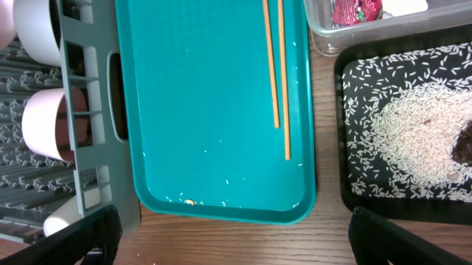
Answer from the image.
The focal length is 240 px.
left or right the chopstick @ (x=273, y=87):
right
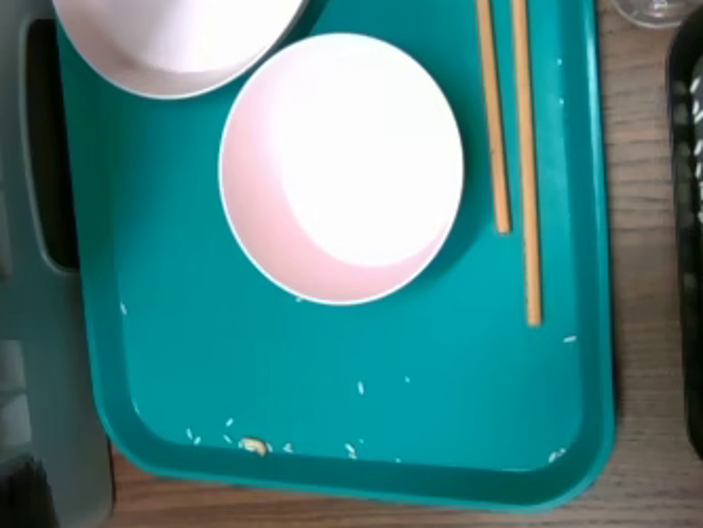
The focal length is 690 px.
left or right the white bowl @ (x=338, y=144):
left
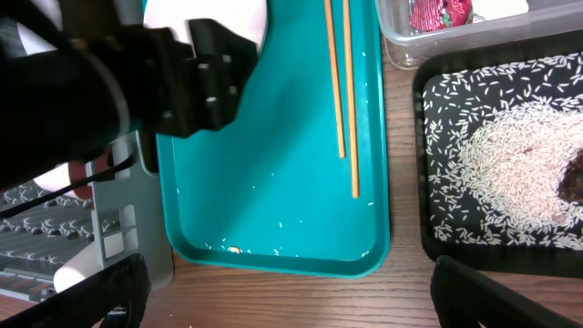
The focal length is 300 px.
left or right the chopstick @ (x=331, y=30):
right
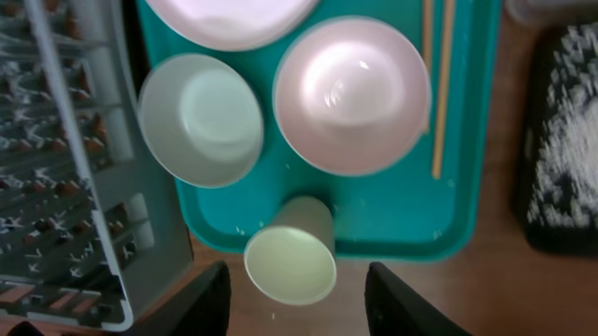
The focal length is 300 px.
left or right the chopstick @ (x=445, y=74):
right
